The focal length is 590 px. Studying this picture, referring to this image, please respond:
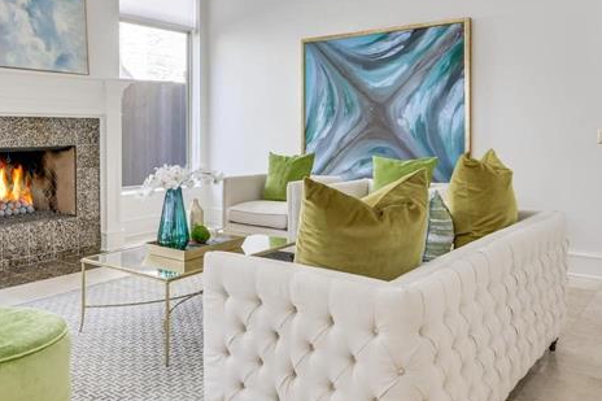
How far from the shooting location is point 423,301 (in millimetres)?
1645

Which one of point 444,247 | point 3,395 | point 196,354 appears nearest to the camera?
point 3,395

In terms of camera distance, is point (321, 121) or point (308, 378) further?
point (321, 121)

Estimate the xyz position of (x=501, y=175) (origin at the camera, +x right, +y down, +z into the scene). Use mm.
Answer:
(854, -125, 2742)

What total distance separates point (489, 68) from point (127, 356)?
3683 millimetres

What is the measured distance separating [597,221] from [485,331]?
3127mm

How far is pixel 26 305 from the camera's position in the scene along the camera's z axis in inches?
147

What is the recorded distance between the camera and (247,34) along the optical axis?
639 cm

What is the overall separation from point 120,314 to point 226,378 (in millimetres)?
1838

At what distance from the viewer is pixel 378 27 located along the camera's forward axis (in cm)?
551

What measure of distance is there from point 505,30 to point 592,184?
1.36 meters

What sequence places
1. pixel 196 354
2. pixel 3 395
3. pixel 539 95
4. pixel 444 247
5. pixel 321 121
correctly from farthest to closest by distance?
pixel 321 121, pixel 539 95, pixel 196 354, pixel 444 247, pixel 3 395

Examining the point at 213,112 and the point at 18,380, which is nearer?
the point at 18,380

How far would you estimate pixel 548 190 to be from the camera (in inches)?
195

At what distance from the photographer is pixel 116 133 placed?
17.1 ft

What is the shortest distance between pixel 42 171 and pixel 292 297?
416 cm

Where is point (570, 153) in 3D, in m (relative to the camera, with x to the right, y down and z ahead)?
(2.01, -0.39, 4.84)

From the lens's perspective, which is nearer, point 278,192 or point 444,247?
point 444,247

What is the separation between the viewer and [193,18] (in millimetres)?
6570

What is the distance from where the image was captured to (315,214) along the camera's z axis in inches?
72.9

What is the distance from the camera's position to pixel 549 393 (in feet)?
9.13

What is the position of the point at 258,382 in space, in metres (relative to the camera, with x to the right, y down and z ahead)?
(-0.14, 0.55, 1.90)

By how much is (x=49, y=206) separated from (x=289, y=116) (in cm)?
256
